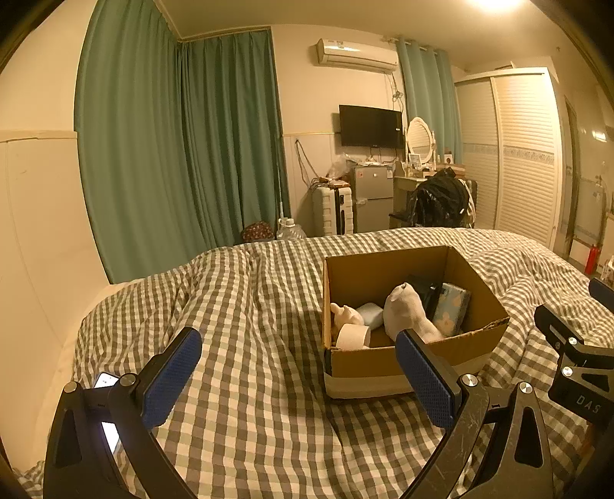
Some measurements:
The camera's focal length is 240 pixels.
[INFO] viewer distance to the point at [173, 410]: 0.15 m
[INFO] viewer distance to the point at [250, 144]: 2.10 m
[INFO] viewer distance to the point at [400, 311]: 0.29 m
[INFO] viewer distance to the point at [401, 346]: 0.10 m
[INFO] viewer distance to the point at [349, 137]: 2.07 m
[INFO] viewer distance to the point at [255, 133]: 2.05 m
